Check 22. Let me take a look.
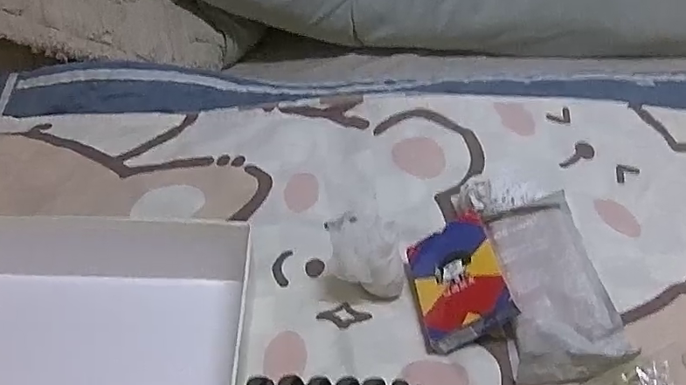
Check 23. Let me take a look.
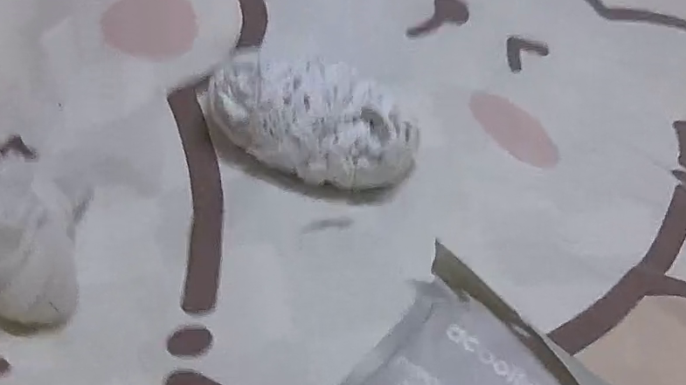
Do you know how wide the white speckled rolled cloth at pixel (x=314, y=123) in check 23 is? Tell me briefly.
Approximately 46 millimeters.
